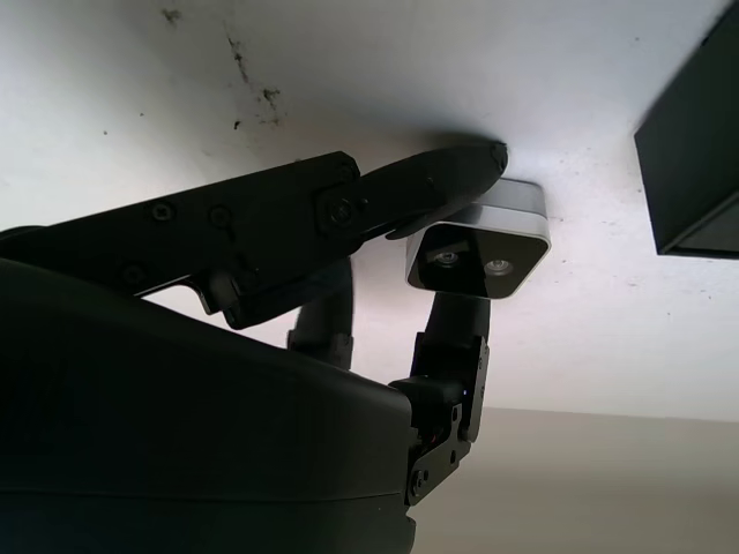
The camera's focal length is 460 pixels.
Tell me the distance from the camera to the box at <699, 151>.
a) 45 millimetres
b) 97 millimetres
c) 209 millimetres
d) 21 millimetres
b)
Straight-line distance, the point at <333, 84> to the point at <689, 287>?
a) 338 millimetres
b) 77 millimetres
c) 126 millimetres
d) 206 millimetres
d)
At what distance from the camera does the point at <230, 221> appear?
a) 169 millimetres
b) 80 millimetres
b)
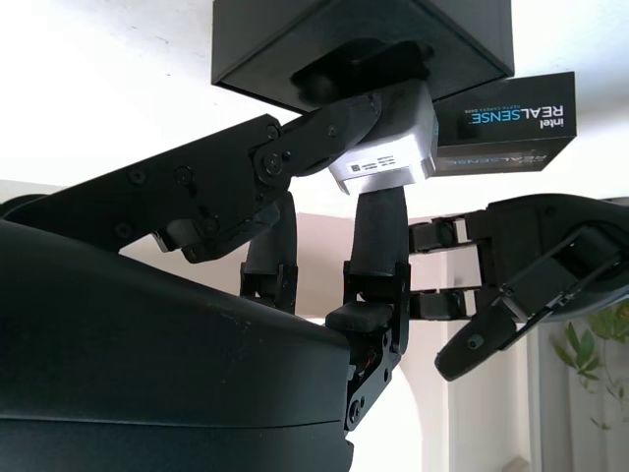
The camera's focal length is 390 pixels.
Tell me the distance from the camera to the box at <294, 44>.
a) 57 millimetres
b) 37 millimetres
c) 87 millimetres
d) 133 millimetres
d)
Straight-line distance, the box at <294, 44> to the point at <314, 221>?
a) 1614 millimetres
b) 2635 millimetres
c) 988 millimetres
c)
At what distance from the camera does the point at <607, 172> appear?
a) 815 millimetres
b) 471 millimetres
b)
